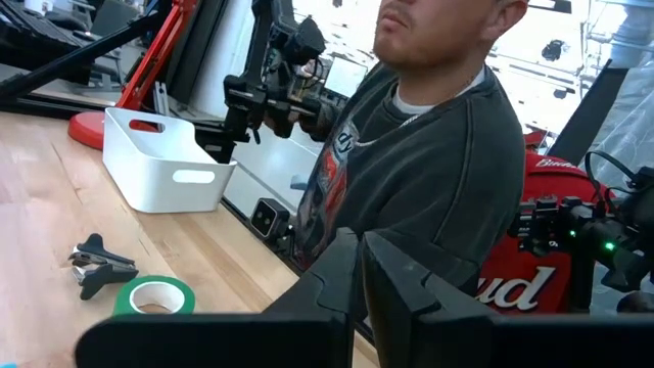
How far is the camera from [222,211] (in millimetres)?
502

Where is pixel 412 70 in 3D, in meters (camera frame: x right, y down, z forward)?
(0.110, -0.157, 0.441)

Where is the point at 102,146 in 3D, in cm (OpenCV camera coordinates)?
(-36.6, -6.6, 52.8)

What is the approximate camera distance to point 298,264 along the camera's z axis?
46.3 cm

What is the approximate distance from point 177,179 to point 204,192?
4.7 cm

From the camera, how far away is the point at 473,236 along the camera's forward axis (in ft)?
1.227

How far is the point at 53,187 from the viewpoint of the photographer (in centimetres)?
38.5

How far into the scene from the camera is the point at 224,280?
36.0cm

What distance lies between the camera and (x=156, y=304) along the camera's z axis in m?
0.298

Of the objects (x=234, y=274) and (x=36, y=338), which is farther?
(x=234, y=274)

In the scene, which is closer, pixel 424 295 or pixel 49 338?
pixel 424 295

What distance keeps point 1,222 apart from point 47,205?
50 mm

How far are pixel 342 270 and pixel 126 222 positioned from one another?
38.2 centimetres

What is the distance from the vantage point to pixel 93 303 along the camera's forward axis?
26.8cm

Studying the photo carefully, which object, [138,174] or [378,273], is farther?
[138,174]

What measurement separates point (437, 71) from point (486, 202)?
0.606 feet

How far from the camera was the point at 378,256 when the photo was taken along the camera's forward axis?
86 millimetres
